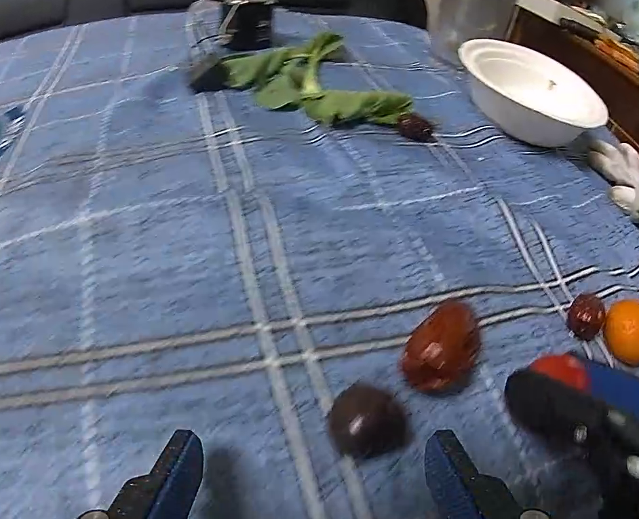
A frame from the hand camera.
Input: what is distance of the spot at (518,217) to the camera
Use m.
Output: 0.227m
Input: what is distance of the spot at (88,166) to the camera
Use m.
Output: 0.221m
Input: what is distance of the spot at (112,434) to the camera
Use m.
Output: 0.120m
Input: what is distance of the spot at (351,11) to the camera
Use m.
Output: 1.102m
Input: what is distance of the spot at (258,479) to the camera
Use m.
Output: 0.118m
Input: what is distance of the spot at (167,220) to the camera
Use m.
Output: 0.183m
